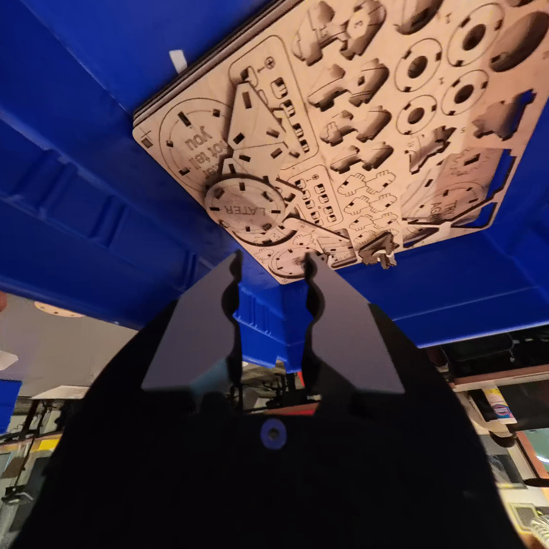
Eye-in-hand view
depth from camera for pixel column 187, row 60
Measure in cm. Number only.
10.5
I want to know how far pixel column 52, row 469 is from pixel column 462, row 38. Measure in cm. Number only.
18.5
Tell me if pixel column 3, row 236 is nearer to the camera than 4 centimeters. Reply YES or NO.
NO.
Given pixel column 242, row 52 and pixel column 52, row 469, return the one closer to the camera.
pixel column 52, row 469
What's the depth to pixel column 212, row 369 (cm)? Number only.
6.7
